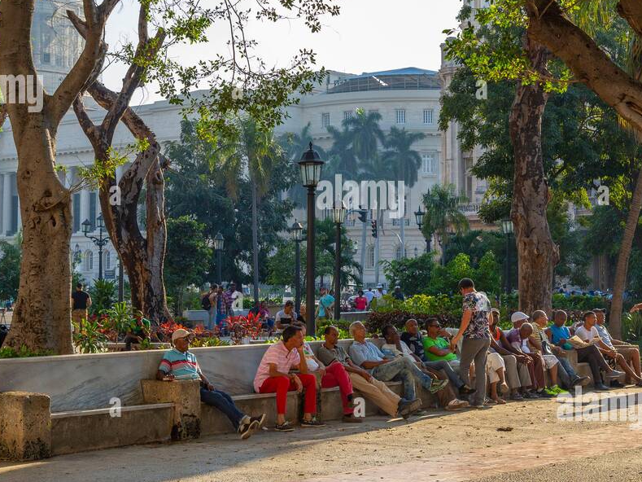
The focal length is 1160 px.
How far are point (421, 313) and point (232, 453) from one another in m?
11.6

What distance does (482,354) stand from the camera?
1562 centimetres

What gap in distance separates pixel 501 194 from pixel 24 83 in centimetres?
2256

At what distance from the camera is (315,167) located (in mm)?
19570

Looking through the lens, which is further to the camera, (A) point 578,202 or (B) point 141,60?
(A) point 578,202

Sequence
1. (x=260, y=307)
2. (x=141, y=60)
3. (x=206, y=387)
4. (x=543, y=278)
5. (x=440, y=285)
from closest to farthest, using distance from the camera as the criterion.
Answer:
(x=206, y=387) < (x=141, y=60) < (x=543, y=278) < (x=440, y=285) < (x=260, y=307)

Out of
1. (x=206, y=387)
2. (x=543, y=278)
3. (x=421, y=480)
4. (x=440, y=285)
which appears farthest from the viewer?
(x=440, y=285)

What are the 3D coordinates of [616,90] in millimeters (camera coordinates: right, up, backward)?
(2583, 1313, -10035)

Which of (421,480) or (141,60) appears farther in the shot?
(141,60)

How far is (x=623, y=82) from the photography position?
10017mm

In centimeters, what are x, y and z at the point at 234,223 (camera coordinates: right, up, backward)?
(-481, 98, -6489)

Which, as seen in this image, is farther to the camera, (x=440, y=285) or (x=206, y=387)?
(x=440, y=285)

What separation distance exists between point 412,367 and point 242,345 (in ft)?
7.93

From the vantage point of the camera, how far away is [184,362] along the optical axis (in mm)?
12416

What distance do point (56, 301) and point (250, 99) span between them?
4.74 metres

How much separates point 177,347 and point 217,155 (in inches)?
1852

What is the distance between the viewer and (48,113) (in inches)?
513

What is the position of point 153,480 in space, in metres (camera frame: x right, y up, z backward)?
(-1.35, -1.93, -9.40)

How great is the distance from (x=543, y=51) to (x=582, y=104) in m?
11.9

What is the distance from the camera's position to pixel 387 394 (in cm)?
1440

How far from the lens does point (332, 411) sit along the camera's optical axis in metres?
14.0

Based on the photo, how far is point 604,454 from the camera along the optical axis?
1082cm

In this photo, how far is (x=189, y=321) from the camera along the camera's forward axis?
3278 cm
